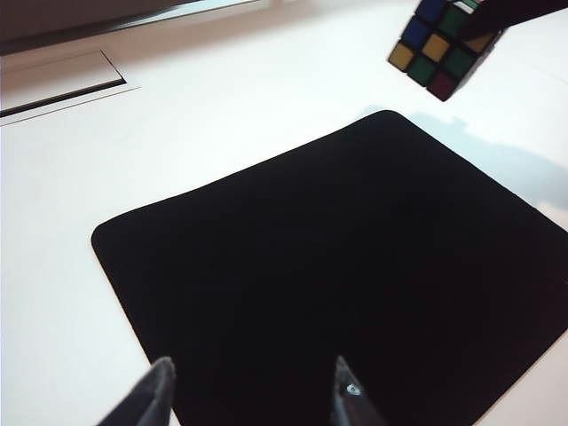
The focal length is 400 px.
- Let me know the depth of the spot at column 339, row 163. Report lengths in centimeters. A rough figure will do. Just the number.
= 43
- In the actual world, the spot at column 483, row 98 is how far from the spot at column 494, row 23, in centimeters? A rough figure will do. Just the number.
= 30
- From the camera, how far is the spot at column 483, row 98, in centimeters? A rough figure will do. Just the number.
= 53
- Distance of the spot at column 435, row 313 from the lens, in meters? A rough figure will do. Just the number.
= 0.31
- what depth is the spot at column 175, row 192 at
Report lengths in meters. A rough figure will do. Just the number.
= 0.39
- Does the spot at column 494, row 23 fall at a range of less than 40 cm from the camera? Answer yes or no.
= yes
